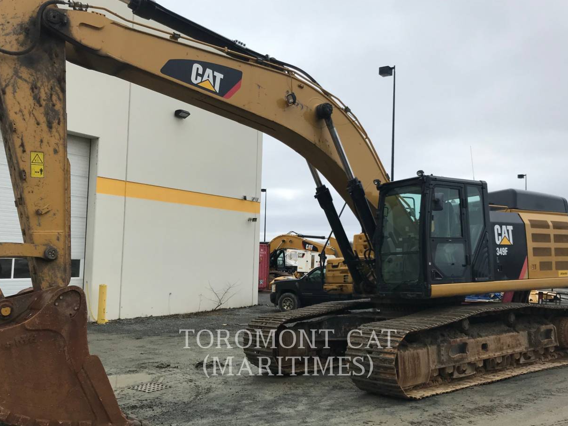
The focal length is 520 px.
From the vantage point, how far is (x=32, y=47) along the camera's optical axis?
172 inches

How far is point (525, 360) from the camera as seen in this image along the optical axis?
8.12m

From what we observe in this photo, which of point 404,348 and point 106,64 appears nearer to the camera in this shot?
point 106,64

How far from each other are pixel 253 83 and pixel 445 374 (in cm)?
448

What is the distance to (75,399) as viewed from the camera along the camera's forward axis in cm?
409

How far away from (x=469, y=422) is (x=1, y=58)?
5517mm

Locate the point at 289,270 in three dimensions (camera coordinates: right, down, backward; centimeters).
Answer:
(25, 285, -2556)

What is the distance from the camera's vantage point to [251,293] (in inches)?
691

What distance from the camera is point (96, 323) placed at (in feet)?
42.1

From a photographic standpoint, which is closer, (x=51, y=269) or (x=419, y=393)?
(x=51, y=269)

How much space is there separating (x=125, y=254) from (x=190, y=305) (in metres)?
2.78

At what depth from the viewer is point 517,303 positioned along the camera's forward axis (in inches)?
314

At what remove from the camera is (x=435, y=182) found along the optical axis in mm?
6948

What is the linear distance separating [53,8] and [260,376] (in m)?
5.27

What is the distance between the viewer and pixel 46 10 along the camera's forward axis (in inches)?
175

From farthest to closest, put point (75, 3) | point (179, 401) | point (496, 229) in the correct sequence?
point (496, 229)
point (179, 401)
point (75, 3)

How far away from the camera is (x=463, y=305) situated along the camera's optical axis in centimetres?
774

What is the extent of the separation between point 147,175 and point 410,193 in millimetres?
9267

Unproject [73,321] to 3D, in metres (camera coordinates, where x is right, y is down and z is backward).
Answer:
(-1.70, 0.88, -4.14)

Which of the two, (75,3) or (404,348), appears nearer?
(75,3)

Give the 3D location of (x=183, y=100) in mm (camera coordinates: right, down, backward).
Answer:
(-1110, -1235, -5683)

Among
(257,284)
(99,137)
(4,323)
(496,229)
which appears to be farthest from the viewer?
(257,284)

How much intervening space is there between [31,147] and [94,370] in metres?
1.92
